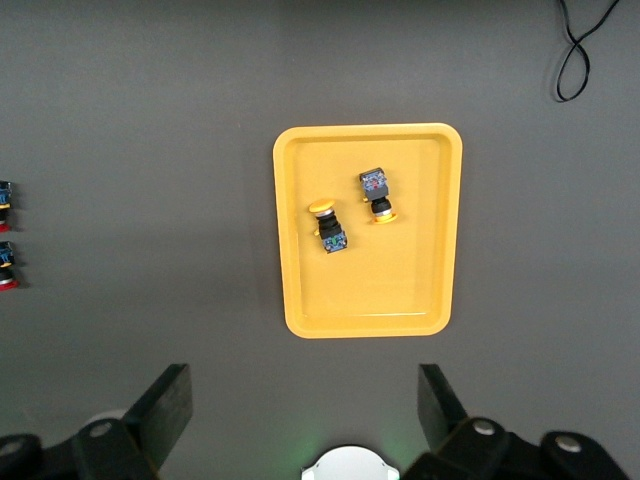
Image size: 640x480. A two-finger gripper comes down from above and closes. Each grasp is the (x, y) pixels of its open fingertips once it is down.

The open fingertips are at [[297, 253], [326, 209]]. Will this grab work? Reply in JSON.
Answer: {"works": false, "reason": "finger_hits_object"}

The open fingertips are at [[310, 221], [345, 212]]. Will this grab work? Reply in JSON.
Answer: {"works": true}

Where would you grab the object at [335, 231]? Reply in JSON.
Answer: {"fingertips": [[308, 229], [345, 218]]}

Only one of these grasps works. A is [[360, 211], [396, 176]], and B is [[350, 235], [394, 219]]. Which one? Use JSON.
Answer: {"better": "A", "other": "slips"}

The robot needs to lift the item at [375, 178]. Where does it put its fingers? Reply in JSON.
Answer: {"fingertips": [[357, 200], [393, 188]]}

